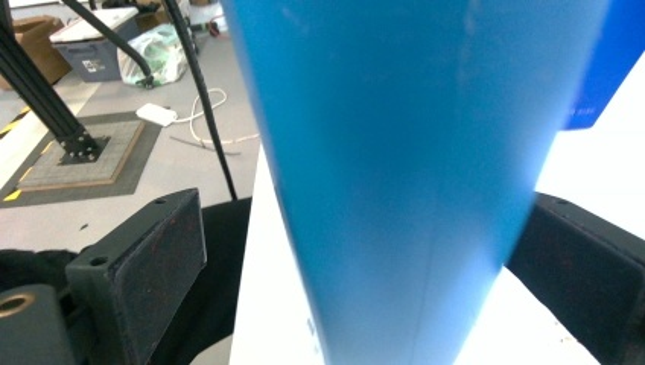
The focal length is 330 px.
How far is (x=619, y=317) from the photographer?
6.4cm

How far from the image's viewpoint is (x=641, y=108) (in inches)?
15.61

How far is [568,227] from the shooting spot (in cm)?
7.4

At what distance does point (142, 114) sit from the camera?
1794mm

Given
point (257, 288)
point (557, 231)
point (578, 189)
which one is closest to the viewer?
point (557, 231)

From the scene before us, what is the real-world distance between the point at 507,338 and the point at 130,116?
2.02 metres

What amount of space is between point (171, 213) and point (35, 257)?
1.355 feet

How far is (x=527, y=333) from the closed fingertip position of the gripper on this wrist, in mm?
209

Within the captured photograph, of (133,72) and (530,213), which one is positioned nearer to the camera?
(530,213)

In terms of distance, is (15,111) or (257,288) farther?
(15,111)

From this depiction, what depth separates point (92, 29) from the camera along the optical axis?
6.634 feet

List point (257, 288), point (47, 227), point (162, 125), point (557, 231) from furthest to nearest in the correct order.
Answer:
1. point (162, 125)
2. point (47, 227)
3. point (257, 288)
4. point (557, 231)

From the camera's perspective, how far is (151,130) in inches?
67.55

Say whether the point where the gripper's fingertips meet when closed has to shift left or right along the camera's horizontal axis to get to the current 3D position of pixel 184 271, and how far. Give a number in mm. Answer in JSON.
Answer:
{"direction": "left", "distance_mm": 43}

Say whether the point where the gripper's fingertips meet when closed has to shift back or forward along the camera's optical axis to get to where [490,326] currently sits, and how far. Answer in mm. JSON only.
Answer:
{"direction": "forward", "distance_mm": 127}

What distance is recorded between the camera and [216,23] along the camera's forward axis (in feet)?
8.26

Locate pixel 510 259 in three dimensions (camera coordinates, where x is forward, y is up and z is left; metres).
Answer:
(0.095, -0.022, -0.054)

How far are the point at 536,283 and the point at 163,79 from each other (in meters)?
2.30

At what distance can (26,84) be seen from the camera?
1.29m

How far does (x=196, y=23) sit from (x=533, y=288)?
289.0 centimetres

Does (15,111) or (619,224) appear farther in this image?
(15,111)

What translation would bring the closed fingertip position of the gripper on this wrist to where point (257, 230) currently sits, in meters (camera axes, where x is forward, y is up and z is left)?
(0.207, -0.040, 0.071)

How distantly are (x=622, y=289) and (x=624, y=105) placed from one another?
0.48 meters

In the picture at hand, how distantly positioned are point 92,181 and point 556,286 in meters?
1.74

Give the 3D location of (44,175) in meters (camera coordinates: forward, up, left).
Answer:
(1.503, 0.029, 1.269)

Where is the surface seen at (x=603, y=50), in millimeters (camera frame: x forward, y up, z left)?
(306, 122, -262)

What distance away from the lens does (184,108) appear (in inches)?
71.49
